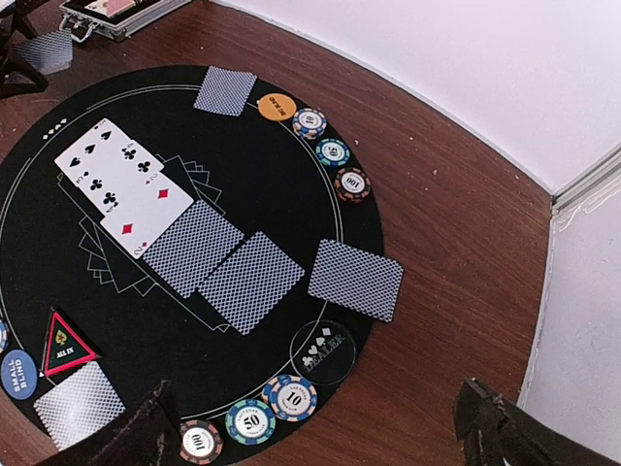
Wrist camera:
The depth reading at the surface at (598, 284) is 12.9 inches.
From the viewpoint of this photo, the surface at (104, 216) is 11.4 inches away.
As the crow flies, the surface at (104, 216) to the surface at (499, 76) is 21.3 inches.
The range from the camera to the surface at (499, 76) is 15.6 inches.
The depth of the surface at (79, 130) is 12.7 inches.
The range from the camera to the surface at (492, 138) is 18.9 inches.
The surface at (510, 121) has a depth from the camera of 17.4 inches.
